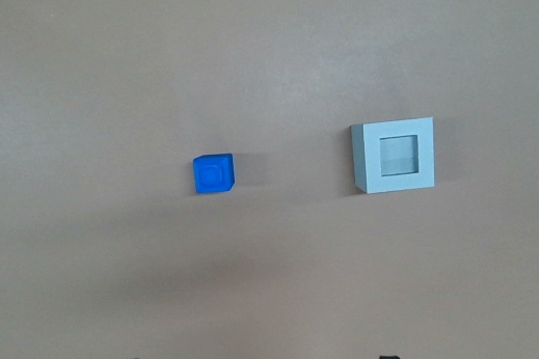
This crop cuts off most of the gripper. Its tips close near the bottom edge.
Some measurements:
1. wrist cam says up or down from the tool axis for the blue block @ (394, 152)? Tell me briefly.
In the picture, up.
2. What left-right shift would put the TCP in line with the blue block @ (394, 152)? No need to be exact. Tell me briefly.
Close to 15 cm right.
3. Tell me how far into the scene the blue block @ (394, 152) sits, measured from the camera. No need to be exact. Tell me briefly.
53 cm from the camera.
